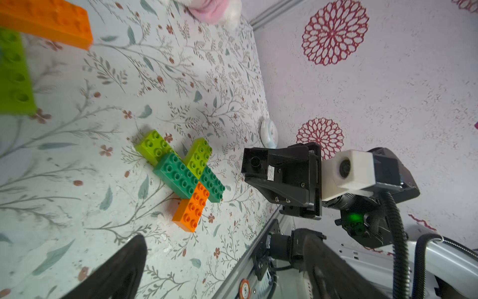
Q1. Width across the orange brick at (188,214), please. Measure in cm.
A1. 3.6 centimetres

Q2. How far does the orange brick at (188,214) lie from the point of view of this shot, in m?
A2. 0.245 metres

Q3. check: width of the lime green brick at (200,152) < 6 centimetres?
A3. yes

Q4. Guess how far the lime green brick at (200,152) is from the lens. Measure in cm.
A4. 28.5 centimetres

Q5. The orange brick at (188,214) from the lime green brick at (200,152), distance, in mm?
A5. 94 millimetres

